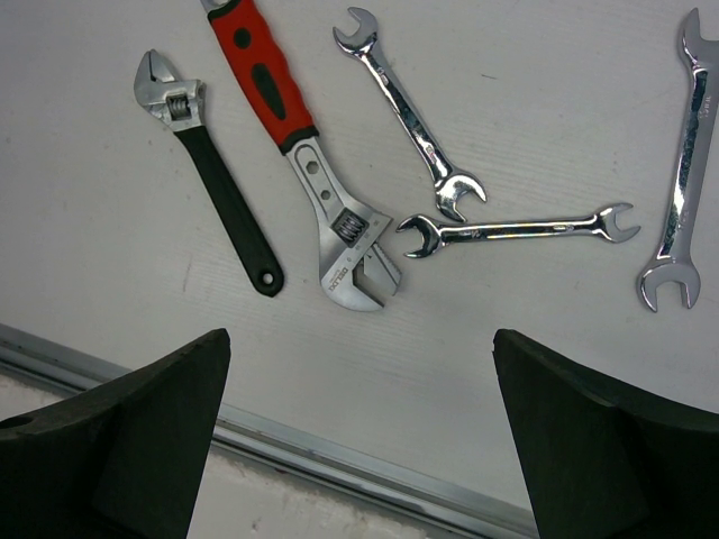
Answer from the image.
how far forward must the claw go to be level with the black-handled adjustable wrench near (x=219, y=191)
[inches] Answer: ~6.5 in
Left or right: which way must the jaws travel to line up with the black-handled adjustable wrench near (x=219, y=191)? Answer: Left
gripper axis vs the red-handled adjustable wrench near (x=271, y=84): inside 1.7 in? Answer: No
The red-handled adjustable wrench near (x=271, y=84): how far in front of the fingers, along the direction the hand points, in inches? Answer: ~7.9 in
